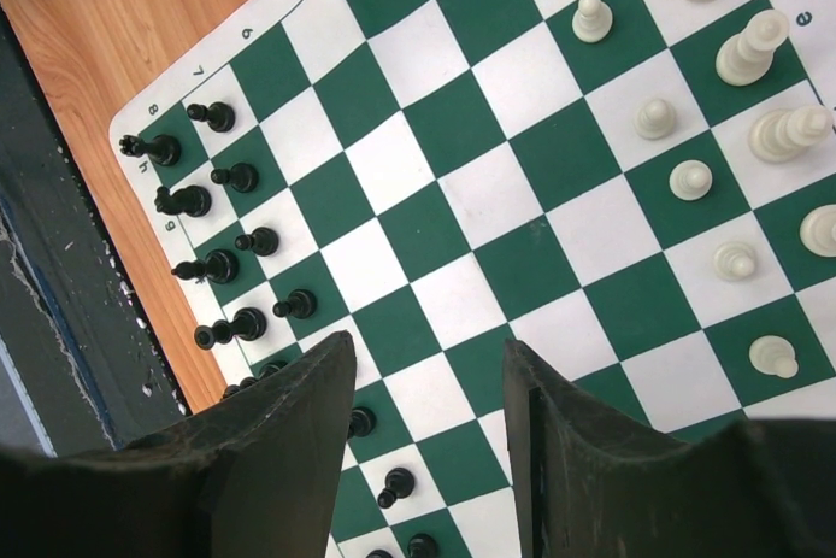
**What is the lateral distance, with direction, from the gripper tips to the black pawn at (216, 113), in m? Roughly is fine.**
From here, 0.12m to the left.

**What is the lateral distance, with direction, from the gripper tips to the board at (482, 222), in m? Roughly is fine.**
From here, 0.02m to the right.

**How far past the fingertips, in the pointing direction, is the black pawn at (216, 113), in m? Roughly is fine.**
Close to 0.16m.

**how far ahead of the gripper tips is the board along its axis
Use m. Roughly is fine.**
Still 0.09m.

